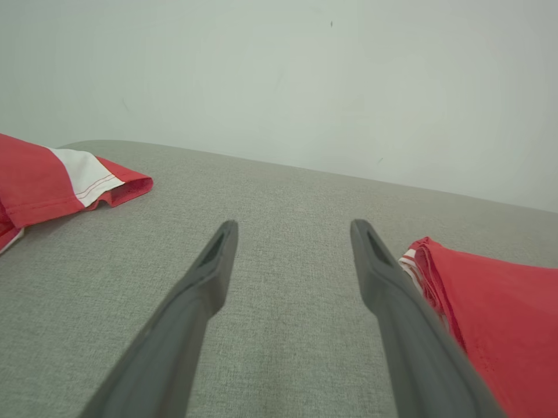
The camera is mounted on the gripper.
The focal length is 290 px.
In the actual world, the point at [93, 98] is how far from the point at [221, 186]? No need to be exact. 452 millimeters
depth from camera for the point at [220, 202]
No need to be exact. 330 millimeters
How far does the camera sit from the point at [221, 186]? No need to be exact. 366 millimeters
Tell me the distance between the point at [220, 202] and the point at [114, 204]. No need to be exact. 110 millimeters
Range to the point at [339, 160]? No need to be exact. 661 millimeters
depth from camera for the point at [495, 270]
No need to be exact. 238 millimeters
